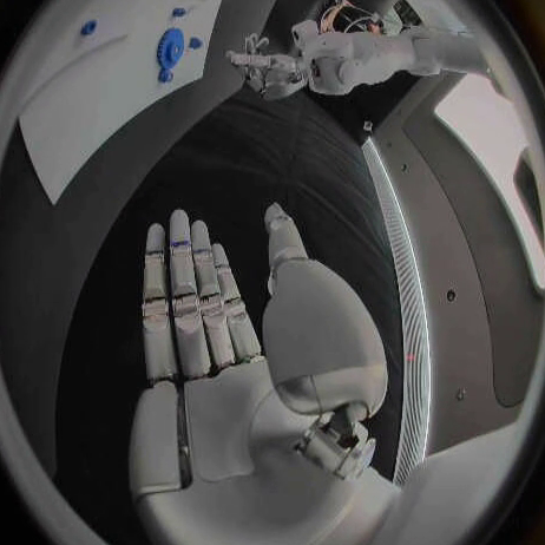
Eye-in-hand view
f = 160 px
camera-to-pixel (222, 92) distance	40.5 cm
distance camera to pixel (158, 132)	22.4 cm
deeper object, pixel (361, 132) vs pixel (202, 110)	pixel (361, 132)
Distance (pixel (158, 132), pixel (361, 132))	342.3 cm
pixel (368, 136) distance to camera	233.7 cm
lens-to-pixel (367, 133) distance	231.6 cm
